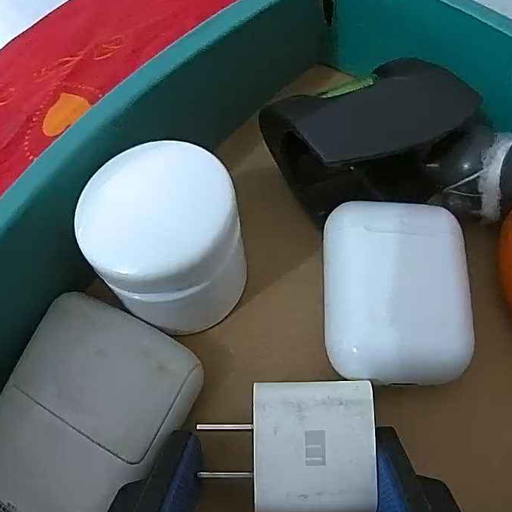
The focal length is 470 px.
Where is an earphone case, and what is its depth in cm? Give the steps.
Location: (394, 299)
Edge pixels: (323, 293), (470, 293)
Size in the image = 470 − 323 = 147 px
True size ≈ 4.1 cm
Depth = focal length × true size / size in the image = 470 × 4.1 / 147 = 13.1 cm
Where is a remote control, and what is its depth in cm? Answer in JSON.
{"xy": [82, 412], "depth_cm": 11.5}
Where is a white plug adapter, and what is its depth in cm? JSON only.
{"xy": [315, 449], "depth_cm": 10.7}
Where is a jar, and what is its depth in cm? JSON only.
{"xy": [161, 239], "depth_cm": 10.2}
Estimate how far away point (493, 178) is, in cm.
12.3
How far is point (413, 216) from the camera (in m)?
0.128
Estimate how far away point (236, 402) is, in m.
0.131
